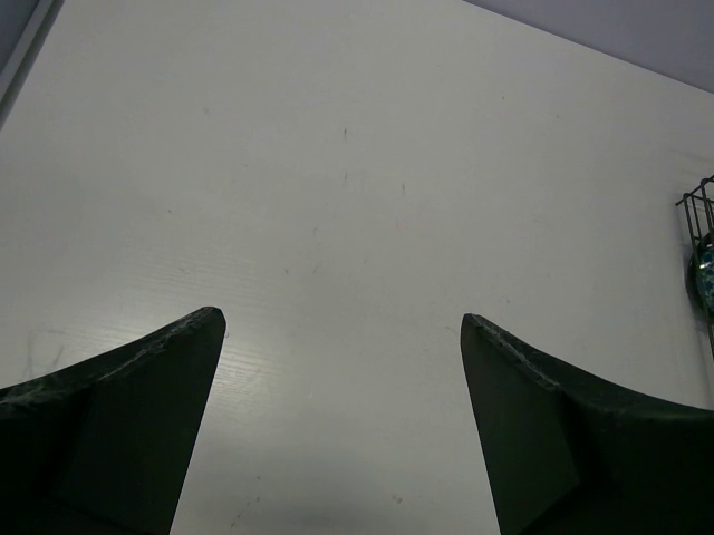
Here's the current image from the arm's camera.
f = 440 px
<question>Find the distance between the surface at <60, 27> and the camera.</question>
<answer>It's roughly 412 millimeters from the lens.</answer>
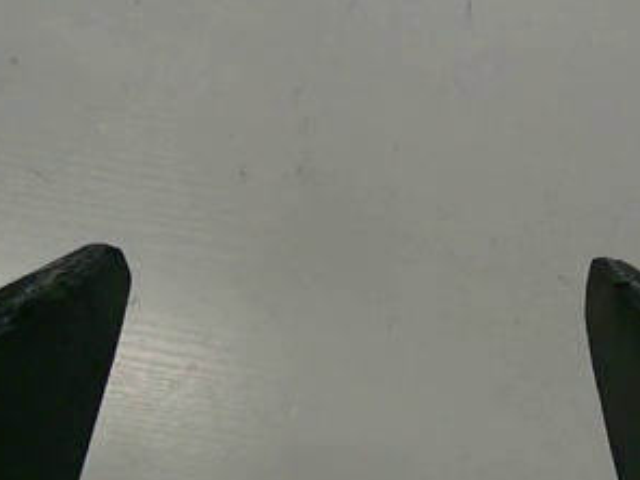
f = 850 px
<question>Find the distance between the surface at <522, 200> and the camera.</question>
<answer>It's roughly 424 millimeters from the lens.</answer>
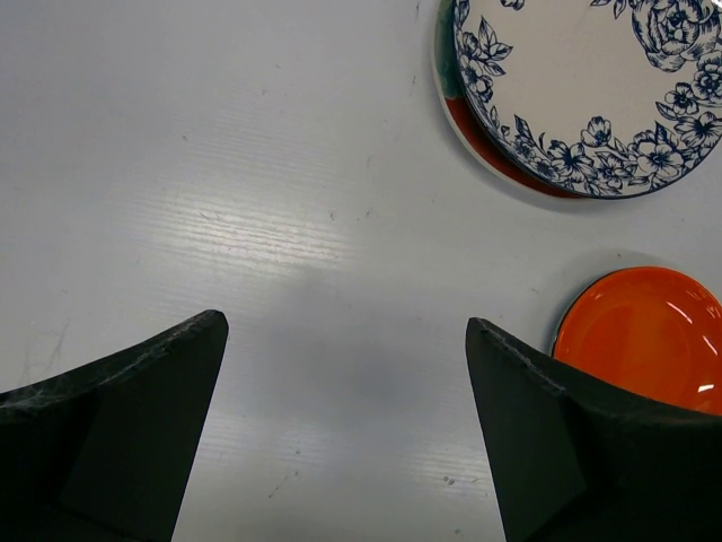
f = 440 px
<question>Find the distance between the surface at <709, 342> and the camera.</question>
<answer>It's roughly 350 millimeters from the lens.</answer>
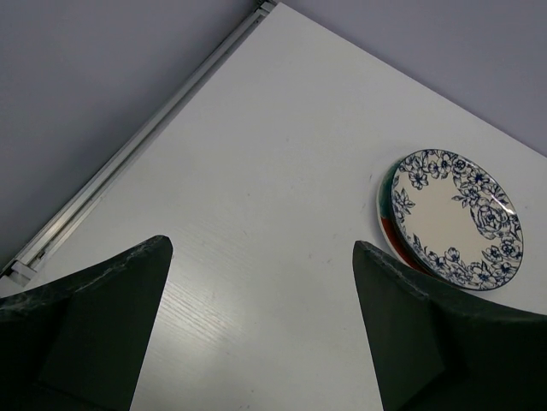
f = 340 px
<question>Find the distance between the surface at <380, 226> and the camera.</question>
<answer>It's roughly 460 millimeters from the lens.</answer>
